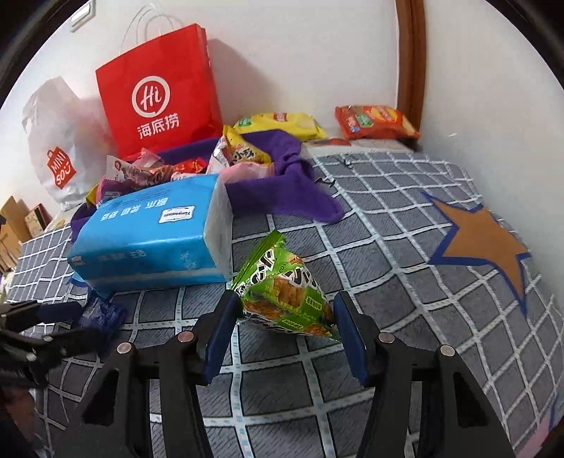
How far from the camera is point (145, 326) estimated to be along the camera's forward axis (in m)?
0.134

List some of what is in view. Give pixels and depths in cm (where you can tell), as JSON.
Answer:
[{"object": "orange star", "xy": [483, 242]}, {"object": "red bag", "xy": [158, 92], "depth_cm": 27.5}, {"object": "yellow packet", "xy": [278, 123], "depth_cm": 38.0}, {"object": "white bag", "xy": [59, 140]}, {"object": "orange packet", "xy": [377, 121], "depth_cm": 39.8}, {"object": "bed", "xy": [405, 225], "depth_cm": 19.3}]

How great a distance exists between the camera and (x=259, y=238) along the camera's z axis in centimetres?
19.8

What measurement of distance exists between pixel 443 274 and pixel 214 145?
1.276 feet

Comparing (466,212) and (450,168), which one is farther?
(450,168)

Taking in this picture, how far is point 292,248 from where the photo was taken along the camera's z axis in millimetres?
185

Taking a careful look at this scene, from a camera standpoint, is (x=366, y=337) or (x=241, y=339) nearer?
(x=366, y=337)

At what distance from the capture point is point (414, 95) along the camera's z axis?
1.287ft

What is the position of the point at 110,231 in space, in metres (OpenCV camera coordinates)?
(-0.142, -0.007, 0.133)

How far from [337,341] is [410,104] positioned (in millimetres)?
588

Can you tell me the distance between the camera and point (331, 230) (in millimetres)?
197

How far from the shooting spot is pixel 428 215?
20.2cm

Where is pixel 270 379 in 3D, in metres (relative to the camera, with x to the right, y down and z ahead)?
(-0.010, 0.081, 0.106)

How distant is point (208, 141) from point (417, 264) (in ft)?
1.228

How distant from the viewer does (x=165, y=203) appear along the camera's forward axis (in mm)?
147

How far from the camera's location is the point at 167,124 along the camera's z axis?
32.3cm

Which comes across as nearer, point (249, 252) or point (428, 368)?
point (428, 368)

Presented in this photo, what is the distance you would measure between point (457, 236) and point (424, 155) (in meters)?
0.232
